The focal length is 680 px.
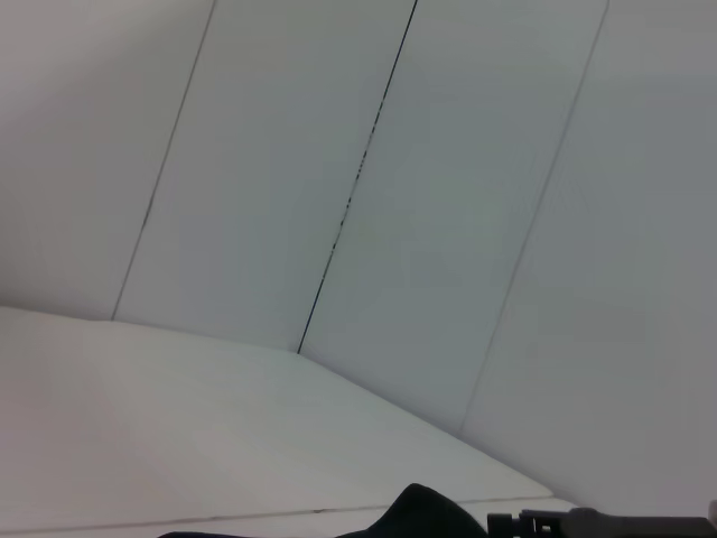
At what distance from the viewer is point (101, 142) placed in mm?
924

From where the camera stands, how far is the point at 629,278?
2.996ft

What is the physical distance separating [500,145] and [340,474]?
61.3 centimetres

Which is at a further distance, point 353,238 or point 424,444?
point 353,238

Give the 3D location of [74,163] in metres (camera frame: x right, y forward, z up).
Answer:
(-0.364, 0.907, 0.146)

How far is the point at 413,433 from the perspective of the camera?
96.5 cm

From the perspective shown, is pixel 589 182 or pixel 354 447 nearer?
pixel 354 447

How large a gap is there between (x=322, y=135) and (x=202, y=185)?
24.0cm

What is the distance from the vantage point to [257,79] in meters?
1.057

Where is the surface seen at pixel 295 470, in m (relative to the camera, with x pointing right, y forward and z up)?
(-0.053, 0.651, -0.187)

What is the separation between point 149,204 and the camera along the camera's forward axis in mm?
993

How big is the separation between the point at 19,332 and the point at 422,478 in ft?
1.594

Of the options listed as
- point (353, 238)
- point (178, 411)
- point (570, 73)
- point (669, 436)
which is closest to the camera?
point (178, 411)

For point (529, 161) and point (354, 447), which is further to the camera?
point (529, 161)

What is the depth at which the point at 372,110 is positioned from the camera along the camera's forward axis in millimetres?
1228

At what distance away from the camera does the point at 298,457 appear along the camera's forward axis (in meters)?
0.687

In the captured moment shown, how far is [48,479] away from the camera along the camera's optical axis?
46.6 centimetres

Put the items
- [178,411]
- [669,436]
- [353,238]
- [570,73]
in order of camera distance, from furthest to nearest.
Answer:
[353,238] → [570,73] → [669,436] → [178,411]

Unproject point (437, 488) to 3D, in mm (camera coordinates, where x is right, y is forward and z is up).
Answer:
(95, 753, -236)

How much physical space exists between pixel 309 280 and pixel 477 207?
1.106 ft

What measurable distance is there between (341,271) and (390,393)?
0.807 feet

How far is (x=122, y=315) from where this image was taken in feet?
3.318

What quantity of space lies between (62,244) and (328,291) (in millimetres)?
479
